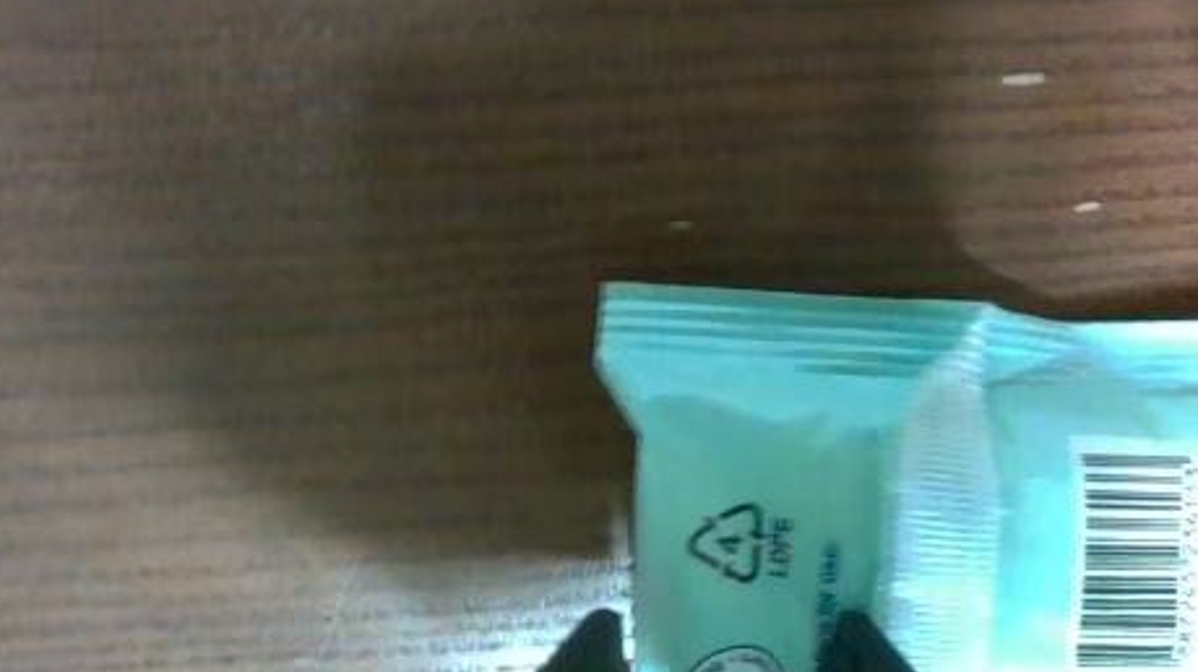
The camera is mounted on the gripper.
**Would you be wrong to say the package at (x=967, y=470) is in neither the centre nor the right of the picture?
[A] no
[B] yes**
[B]

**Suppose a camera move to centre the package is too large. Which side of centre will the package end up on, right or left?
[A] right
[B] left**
[B]

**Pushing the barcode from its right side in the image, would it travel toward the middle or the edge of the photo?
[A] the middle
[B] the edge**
[A]

